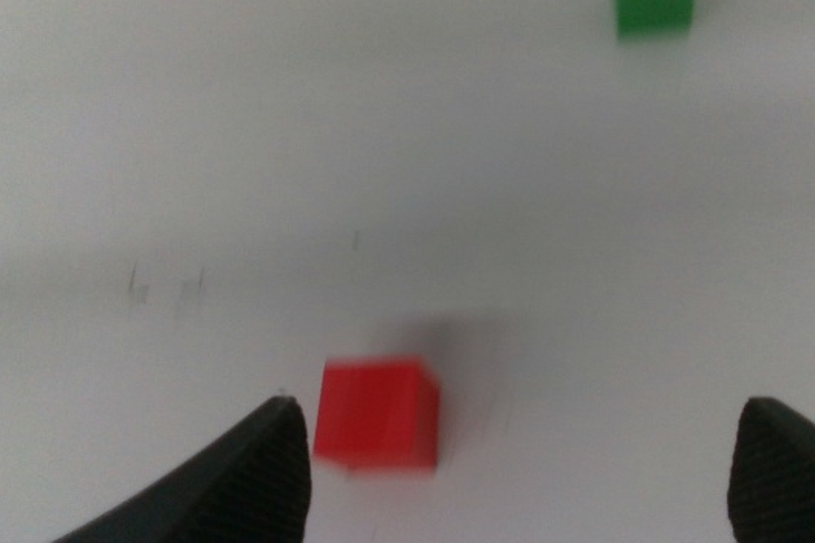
(1) If I put my fingers on the right side of the red cube near [379, 398], from the camera's view, are they between the red cube near [379, 398] and the green cube near [664, 14]?
Solution: yes
(2) If the green cube near [664, 14] and the red cube near [379, 398] traded places in a tray, with the red cube near [379, 398] moving to where the green cube near [664, 14] is, which way in the image would the red cube near [379, 398] move, right or left?
Solution: right
